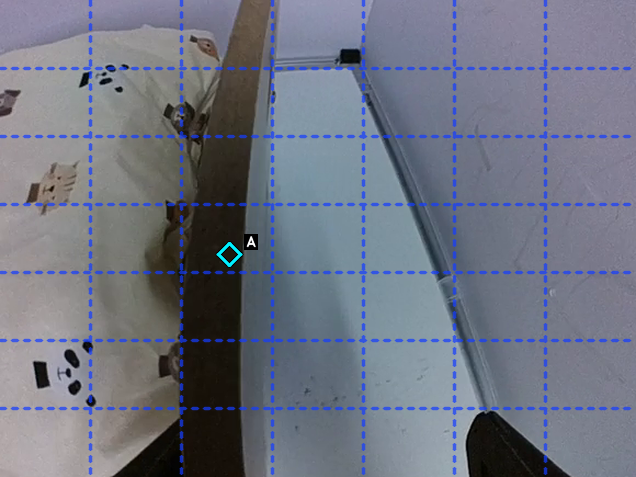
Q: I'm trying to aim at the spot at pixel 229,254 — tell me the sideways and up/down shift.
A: Left by 1.9 centimeters, up by 5.9 centimeters
